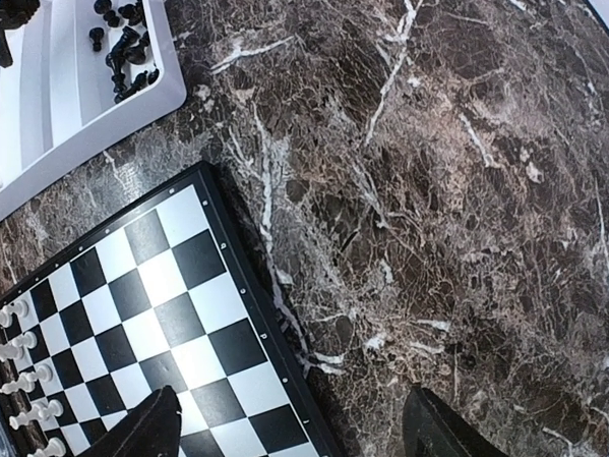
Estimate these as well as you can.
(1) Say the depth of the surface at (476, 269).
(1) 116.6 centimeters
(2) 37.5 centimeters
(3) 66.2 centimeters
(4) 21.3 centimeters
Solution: 4
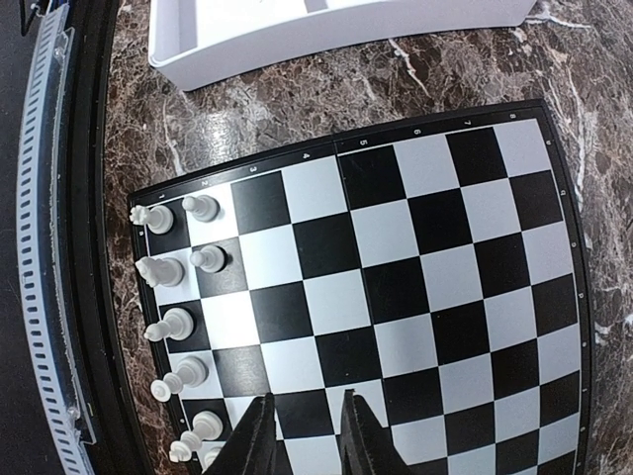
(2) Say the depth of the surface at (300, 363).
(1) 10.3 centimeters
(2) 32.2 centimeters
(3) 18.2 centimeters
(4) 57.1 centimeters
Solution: 3
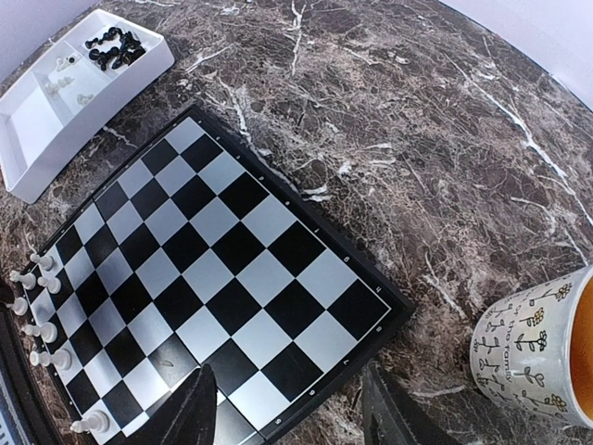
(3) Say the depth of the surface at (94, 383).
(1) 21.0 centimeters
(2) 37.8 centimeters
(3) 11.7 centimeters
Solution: 1
